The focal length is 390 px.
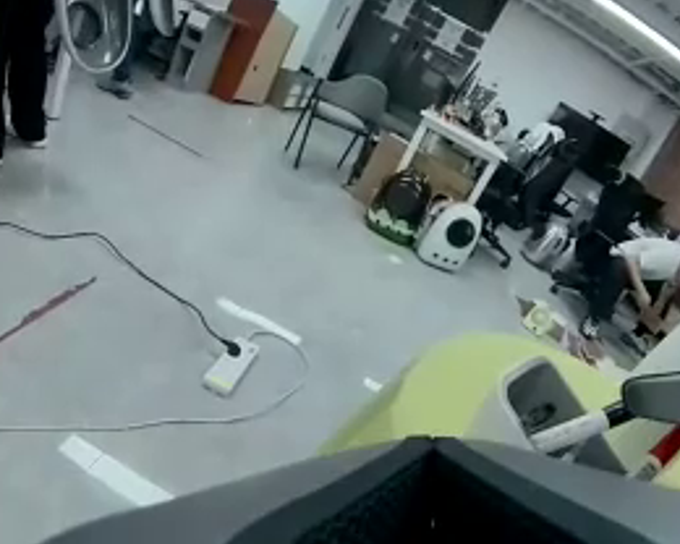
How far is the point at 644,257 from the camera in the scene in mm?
2182

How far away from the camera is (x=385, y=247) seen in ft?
7.353

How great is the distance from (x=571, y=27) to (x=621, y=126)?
1451 mm

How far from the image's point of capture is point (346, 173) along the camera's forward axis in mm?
3083

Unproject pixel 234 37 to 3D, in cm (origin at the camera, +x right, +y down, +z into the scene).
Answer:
(-97.0, -197.8, 312.4)

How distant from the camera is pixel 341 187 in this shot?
2783 millimetres

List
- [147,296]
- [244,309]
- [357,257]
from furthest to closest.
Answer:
[357,257]
[244,309]
[147,296]

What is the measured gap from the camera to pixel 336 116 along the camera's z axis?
2669mm

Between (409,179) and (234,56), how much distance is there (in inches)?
82.89

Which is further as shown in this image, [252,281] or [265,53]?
[265,53]

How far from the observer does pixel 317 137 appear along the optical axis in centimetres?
374.9

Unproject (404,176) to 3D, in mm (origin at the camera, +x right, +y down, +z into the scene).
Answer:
(362, -557, 2231)

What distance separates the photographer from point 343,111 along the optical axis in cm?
267.9

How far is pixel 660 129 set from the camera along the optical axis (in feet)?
12.853

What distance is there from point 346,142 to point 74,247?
3.247 meters

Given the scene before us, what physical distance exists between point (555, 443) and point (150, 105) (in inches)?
118.08

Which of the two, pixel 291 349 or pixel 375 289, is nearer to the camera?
pixel 291 349

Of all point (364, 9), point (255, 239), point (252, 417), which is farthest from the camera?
point (364, 9)

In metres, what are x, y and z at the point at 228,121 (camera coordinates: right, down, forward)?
(-0.881, -1.144, 2.966)

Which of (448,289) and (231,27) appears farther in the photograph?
(231,27)

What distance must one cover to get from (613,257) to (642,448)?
8.664ft

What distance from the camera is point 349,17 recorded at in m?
4.628

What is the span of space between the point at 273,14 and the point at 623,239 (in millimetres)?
3497
